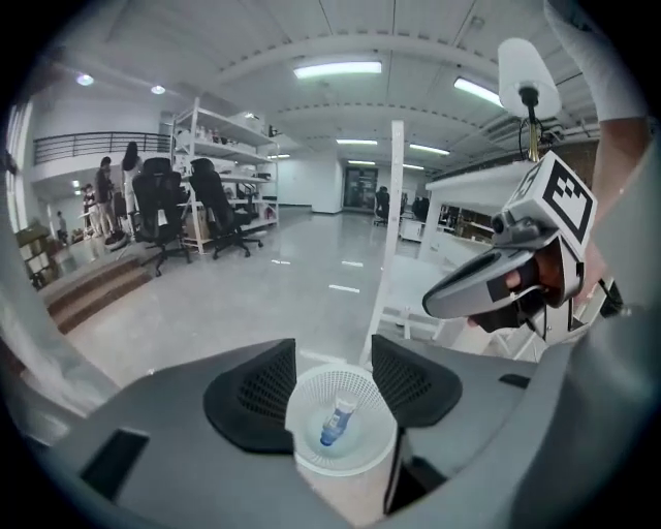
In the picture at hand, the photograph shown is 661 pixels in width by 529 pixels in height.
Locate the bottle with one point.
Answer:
[336,419]

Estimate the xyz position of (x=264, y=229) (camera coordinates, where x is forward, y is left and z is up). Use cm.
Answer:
(311.7, 143.7, 69.4)

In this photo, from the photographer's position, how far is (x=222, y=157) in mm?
2047

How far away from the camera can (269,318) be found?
87.6cm

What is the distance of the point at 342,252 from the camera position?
6.881ft

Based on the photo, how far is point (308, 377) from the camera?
36.8 cm

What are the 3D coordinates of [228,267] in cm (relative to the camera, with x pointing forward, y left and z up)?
(144.5, 107.9, -4.7)

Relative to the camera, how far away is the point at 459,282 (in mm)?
117

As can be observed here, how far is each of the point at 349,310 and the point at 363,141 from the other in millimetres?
4863

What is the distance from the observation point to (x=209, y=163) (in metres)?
1.093

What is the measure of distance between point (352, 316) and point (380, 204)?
415.9cm

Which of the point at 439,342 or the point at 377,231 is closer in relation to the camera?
the point at 439,342

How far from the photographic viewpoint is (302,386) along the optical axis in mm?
345

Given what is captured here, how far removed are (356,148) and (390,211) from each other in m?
5.866

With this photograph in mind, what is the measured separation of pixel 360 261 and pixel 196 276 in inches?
68.82

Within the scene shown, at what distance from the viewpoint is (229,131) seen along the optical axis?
1.825 metres

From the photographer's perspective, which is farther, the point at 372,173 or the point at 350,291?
the point at 372,173

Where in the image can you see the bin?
(301, 422)

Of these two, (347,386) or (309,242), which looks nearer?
(347,386)
